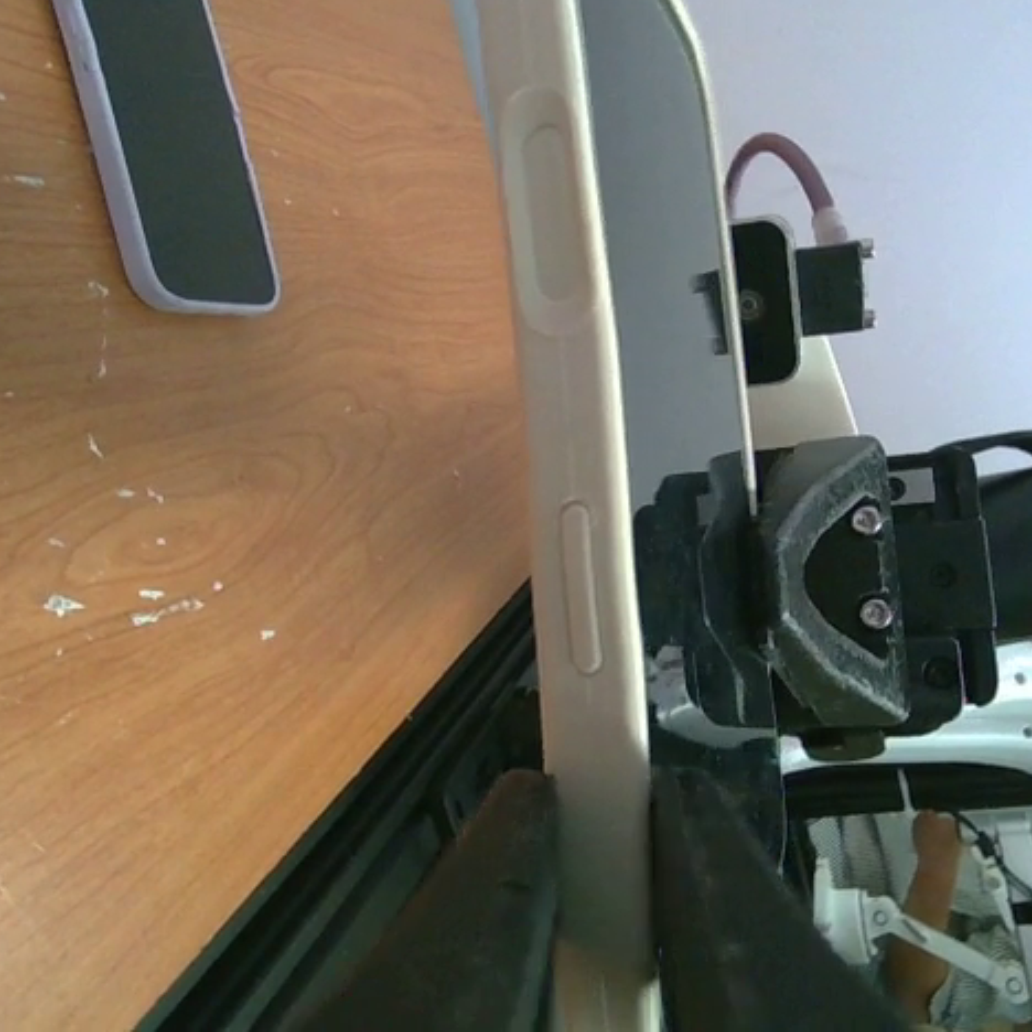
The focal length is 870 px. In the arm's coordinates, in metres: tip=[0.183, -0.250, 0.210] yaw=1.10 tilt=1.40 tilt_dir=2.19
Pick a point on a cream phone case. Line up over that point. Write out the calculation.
Cream phone case: pixel (570, 415)
Going straight down, the gripper lands: left of the image
Offset right in the image ≈ -0.032 m (measured in the arm's xy plane; from this camera angle, the point appears right of the landing spot)
Offset up in the image ≈ 0.031 m
Image right, in the arm's axes = (cos(yaw), sin(yaw)) = (cos(1.10), sin(1.10)) = (0.454, 0.891)
Image up, in the arm's axes = (-sin(yaw), cos(yaw)) = (-0.891, 0.454)
Move = offset right × image right + offset up × image up = -0.032 × (0.454, 0.891) + 0.031 × (-0.891, 0.454) = (-0.042, -0.014) m
Goal = tip + move = (0.183, -0.250) + (-0.042, -0.014) = (0.141, -0.264) m
Distance to move = √((-0.042)² + (-0.014)²) = 0.044 m
Already lined up (within 0.02 m)? 0.044 ≥ 0.02, so no
